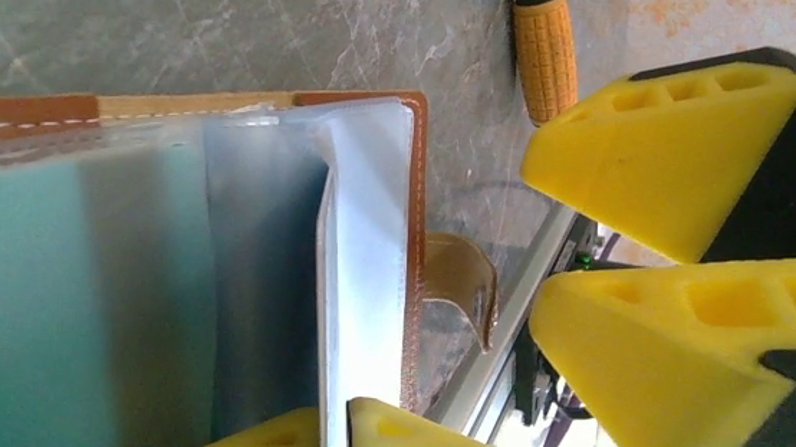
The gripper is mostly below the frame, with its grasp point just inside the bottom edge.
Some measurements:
In its own frame, the gripper should go toward the orange handle by 0.080 m to the right and 0.030 m up.
The along-axis distance from the fingertips to the orange handle works out to 0.160 m.
